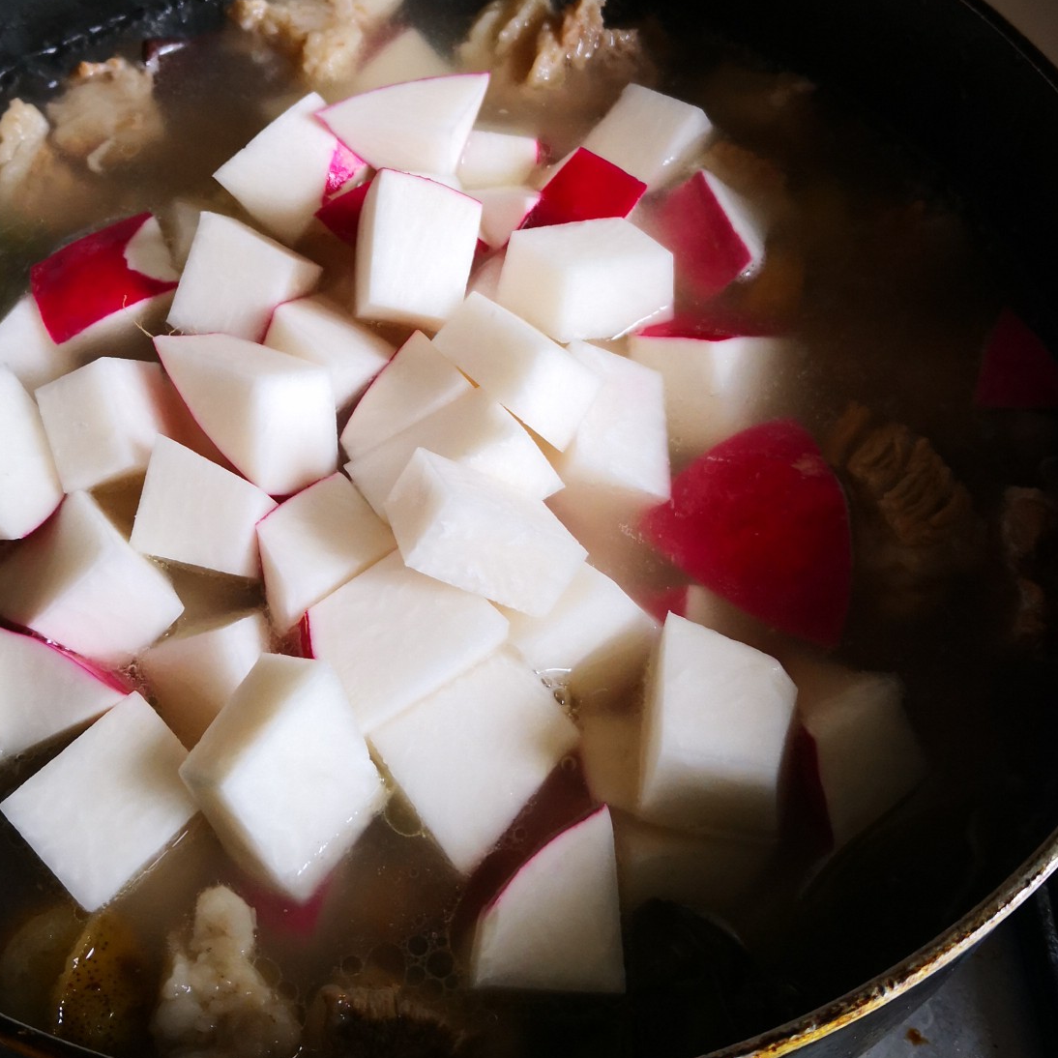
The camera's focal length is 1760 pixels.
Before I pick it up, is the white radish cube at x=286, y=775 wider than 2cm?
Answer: yes
